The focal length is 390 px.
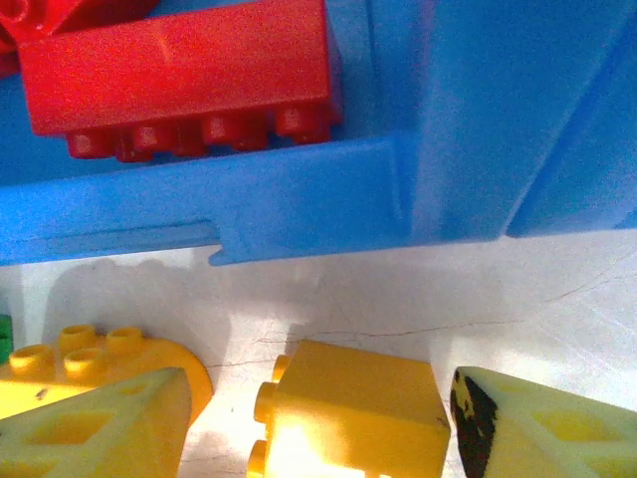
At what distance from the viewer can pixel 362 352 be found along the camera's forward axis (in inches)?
4.46

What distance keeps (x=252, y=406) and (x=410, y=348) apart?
0.053m

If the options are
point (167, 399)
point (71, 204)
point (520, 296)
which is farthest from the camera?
point (520, 296)

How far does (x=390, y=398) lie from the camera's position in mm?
90

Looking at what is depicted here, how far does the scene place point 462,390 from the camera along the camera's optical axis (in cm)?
8.6

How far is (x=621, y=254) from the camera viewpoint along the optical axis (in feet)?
0.327

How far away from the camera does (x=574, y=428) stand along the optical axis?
0.070 m

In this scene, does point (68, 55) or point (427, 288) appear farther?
point (427, 288)

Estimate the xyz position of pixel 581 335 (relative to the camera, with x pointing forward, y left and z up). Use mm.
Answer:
(104, -72, -25)

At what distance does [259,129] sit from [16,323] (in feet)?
0.370

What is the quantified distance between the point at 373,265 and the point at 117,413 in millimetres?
70

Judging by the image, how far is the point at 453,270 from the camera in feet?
0.350

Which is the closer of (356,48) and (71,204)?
(71,204)

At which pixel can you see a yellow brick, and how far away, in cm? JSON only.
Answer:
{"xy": [348, 403], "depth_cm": 8.6}

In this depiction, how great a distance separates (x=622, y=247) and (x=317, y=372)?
0.085 metres

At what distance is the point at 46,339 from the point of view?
0.426ft

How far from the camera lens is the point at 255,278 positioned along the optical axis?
116mm

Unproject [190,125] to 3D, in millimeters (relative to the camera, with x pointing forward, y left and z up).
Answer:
(85, 27, 25)
